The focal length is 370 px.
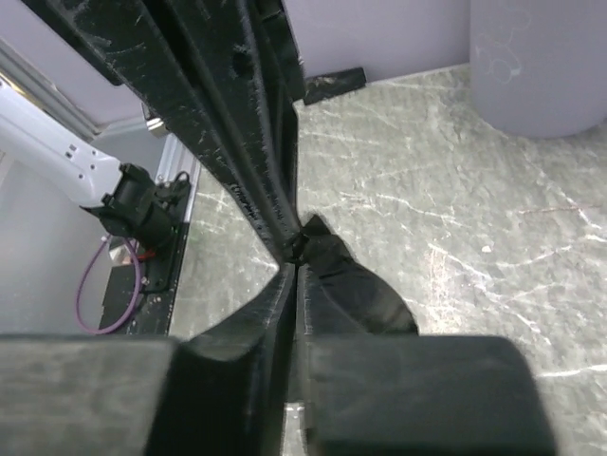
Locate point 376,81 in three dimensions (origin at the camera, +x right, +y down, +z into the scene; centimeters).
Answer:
(11.9, -26.3, 67.6)

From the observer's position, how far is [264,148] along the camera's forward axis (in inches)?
5.12

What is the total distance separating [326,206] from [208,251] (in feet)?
0.639

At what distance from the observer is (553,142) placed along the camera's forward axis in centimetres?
50.0

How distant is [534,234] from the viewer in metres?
0.450

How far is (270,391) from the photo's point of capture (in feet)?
0.243

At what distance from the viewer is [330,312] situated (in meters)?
0.094

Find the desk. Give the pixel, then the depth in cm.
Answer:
(455, 218), 48.7 cm

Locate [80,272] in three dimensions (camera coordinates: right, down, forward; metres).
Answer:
(-0.387, 0.078, 0.622)

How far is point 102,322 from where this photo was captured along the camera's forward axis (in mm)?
559

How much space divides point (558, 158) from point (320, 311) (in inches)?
20.49

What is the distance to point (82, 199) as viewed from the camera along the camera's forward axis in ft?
1.496

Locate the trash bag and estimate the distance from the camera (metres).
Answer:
[365, 293], 0.155 metres

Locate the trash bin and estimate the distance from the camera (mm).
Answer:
(541, 66), 411 mm

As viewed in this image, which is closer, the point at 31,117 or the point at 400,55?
the point at 31,117

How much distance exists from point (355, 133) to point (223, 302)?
0.332m

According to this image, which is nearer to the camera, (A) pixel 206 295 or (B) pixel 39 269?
(A) pixel 206 295

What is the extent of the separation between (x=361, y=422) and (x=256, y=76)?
113 millimetres

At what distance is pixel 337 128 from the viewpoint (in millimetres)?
618

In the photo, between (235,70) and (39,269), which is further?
(39,269)
